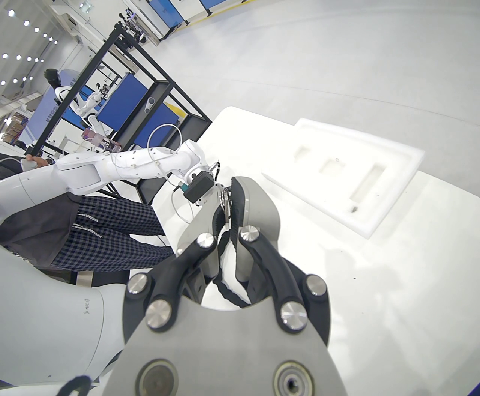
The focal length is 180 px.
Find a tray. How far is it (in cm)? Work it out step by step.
Pixel: (345, 168)
Opposite edges: (293, 134), (398, 197)
Size in pixels = √((398 - 293)² + (197 - 134)²) = 122 px
Actual size ≈ 29.7 cm
Depth = focal length · actual size / size in pixels = 180 · 29.7 / 122 = 43.8 cm
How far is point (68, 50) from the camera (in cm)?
455.8
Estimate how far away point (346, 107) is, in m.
1.192
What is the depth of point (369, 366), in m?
0.271
